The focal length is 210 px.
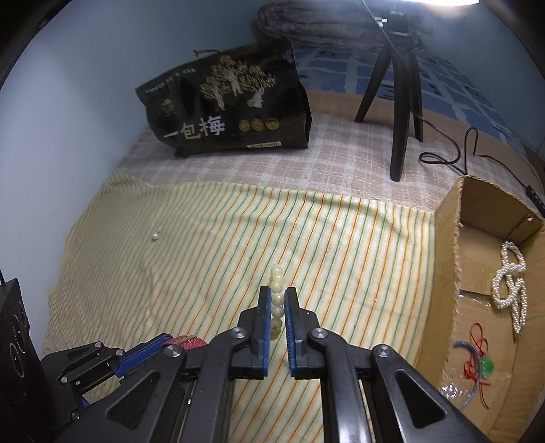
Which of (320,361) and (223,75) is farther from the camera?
(223,75)

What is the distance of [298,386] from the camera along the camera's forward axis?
0.14 m

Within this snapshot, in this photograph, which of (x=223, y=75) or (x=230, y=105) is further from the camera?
(x=230, y=105)

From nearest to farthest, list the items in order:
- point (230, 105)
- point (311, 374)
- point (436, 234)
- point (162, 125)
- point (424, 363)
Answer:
point (311, 374) < point (424, 363) < point (436, 234) < point (230, 105) < point (162, 125)

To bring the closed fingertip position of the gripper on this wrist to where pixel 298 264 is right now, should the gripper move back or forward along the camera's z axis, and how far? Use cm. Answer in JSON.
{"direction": "forward", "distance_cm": 5.7}

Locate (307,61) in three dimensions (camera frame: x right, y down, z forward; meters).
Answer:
(0.108, -0.558, 0.485)

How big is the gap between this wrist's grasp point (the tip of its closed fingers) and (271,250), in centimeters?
7.3

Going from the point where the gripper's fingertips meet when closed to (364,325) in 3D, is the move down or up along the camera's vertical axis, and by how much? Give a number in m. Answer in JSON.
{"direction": "down", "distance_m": 0.035}

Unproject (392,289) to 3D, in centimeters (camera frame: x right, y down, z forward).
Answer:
(10.3, 4.5, 15.6)

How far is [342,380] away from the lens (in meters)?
0.05

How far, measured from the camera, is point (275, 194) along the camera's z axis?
222 millimetres

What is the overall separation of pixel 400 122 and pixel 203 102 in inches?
9.40

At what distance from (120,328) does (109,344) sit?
1.42 inches

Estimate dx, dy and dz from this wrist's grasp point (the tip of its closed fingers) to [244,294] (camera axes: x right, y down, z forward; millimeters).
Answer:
(-27, 15, 55)

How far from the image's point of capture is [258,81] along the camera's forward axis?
7.38 inches

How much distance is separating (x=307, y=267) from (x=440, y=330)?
0.410ft

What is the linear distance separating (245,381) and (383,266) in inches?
6.13

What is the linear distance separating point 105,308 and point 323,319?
0.27m

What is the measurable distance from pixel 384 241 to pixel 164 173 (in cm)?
32.3

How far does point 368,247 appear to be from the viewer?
177mm

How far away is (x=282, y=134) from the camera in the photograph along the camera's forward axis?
23.8 centimetres

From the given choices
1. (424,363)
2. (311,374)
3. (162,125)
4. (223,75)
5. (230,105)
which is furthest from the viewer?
(162,125)

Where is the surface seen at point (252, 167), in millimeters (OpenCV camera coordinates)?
(-26, -89, 257)

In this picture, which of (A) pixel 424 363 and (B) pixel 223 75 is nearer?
(A) pixel 424 363

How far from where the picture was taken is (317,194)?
0.21 metres

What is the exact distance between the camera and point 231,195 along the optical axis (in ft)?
0.78

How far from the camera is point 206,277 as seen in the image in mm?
200
